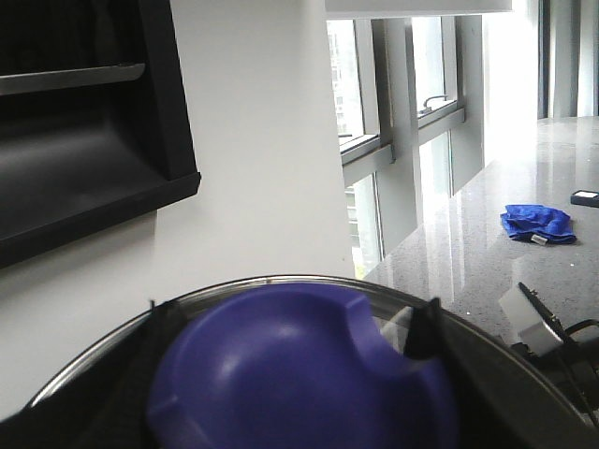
> how far away is the surface at (311, 409) from the surface at (172, 319)
(Unit: mm) Just the number.
34
> Next: the surface at (478, 213) or the surface at (311, 409), which is closer to the camera?
surface at (311, 409)
> Compute the norm of the vector from the surface at (217, 144) to the surface at (394, 387). (Unit: mm) Just the number.
495
